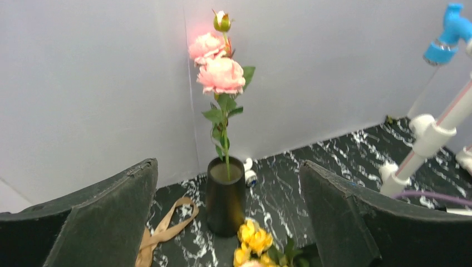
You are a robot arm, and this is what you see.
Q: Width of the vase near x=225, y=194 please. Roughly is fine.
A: about 8cm
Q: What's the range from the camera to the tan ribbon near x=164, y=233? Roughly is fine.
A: about 58cm
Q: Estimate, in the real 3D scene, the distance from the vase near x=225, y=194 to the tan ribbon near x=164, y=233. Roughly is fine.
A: about 23cm
